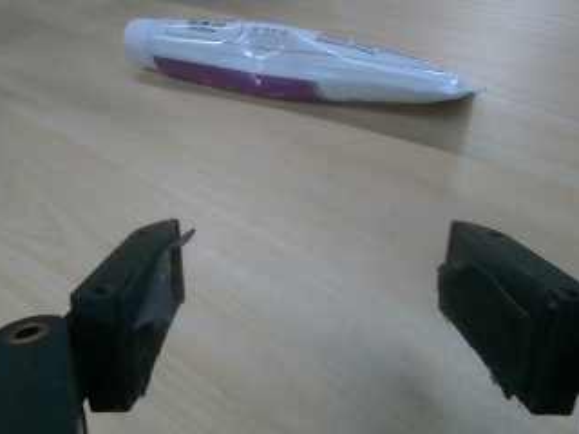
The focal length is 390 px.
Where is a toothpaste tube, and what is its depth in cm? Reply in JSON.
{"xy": [275, 60], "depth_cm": 20.1}
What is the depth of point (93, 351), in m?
0.066
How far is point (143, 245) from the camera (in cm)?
8.2
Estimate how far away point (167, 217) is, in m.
0.182
